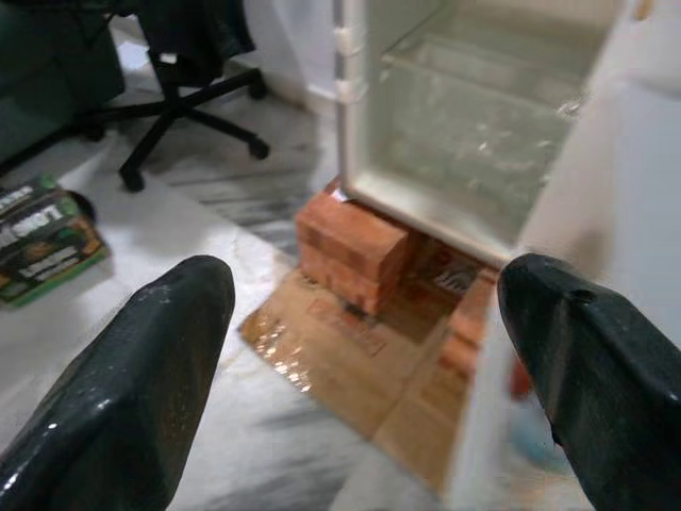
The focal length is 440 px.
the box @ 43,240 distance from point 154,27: 51.3 centimetres
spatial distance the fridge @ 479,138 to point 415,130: 11.8 centimetres
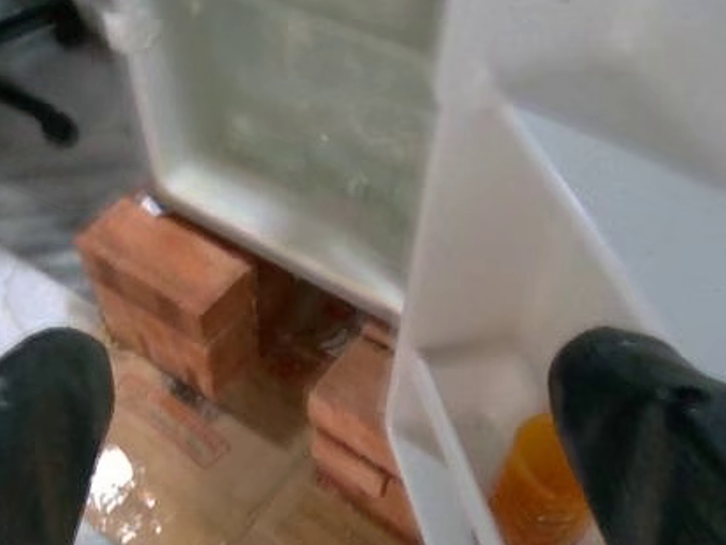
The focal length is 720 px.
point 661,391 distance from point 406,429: 50.8 centimetres
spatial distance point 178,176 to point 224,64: 14.1 centimetres
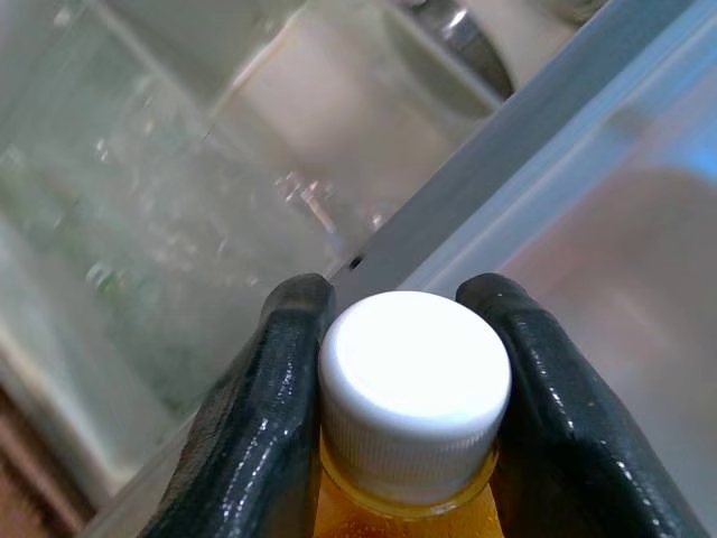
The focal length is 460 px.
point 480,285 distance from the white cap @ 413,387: 3.3 centimetres
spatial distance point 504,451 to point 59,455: 39.1 centimetres
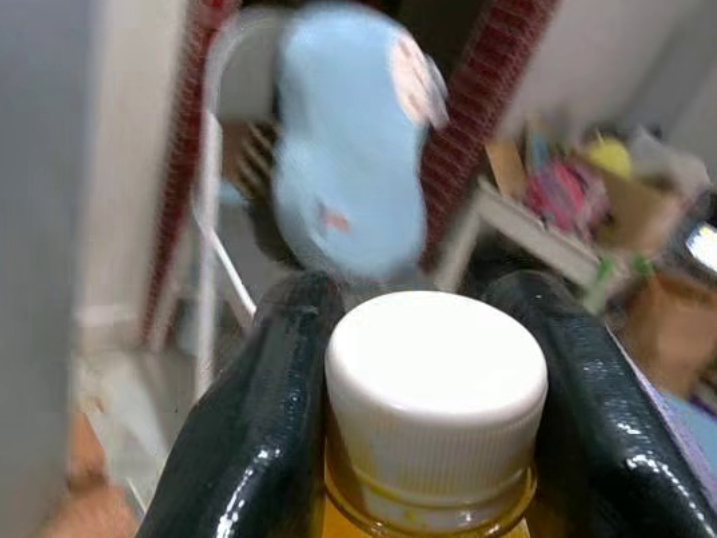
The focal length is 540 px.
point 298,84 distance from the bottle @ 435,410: 87.1 centimetres
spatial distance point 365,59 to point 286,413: 93.4 centimetres
